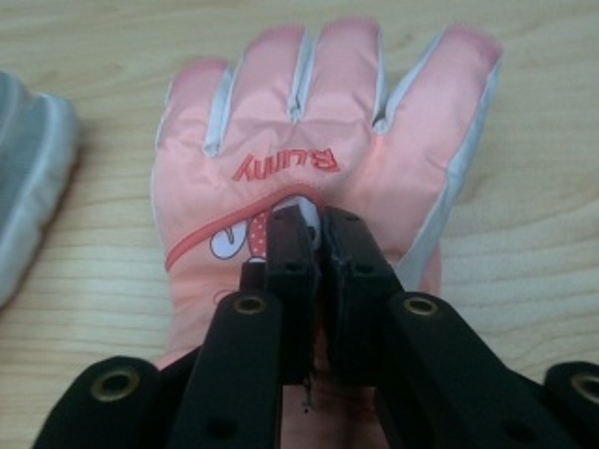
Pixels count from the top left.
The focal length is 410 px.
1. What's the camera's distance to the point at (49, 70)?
I'd say 23.8 centimeters.
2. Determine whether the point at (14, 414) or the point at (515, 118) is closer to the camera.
The nearer one is the point at (14, 414).
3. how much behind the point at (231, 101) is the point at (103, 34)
Roughly 11.3 centimeters farther from the camera.
